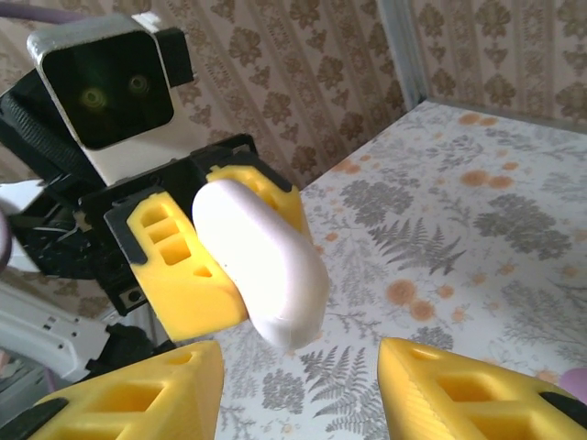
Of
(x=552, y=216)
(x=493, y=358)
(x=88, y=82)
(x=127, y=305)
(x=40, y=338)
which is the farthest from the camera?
(x=552, y=216)

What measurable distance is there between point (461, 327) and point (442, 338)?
0.026 meters

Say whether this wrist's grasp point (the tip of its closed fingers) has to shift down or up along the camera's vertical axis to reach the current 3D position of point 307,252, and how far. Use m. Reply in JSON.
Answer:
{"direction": "up", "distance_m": 0.026}

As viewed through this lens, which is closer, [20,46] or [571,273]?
[571,273]

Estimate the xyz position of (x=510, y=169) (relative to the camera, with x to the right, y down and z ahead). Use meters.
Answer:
(0.336, -0.079, 0.558)

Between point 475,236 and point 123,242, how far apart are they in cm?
48.6

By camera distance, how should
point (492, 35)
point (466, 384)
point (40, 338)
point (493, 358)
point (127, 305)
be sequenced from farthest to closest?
1. point (492, 35)
2. point (40, 338)
3. point (493, 358)
4. point (127, 305)
5. point (466, 384)

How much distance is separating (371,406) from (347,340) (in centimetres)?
9.0

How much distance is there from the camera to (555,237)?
0.444m

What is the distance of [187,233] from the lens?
13.1 centimetres

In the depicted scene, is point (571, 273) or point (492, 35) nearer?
point (571, 273)

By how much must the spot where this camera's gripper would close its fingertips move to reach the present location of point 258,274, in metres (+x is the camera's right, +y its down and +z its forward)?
(-0.012, -0.020, 0.007)

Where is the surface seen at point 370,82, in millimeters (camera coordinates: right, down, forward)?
(171, -318, 824)

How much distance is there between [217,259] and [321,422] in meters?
0.369

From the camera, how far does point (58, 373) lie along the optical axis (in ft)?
1.370

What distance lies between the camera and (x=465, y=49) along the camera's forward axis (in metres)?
0.691

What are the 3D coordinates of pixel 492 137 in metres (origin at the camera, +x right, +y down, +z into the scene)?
(0.348, -0.145, 0.629)

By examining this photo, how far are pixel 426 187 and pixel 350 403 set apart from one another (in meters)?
0.372

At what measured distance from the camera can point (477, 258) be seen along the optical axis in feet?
1.551

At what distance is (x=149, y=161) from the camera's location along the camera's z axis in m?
0.173

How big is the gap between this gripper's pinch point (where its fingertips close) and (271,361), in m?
0.438

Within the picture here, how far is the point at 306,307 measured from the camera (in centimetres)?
9.8

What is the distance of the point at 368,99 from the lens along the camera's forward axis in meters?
0.842

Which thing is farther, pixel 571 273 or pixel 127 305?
pixel 571 273

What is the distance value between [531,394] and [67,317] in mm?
499

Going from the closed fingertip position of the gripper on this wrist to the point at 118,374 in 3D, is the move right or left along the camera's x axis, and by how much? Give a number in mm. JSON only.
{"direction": "left", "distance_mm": 37}

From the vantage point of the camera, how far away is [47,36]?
132mm
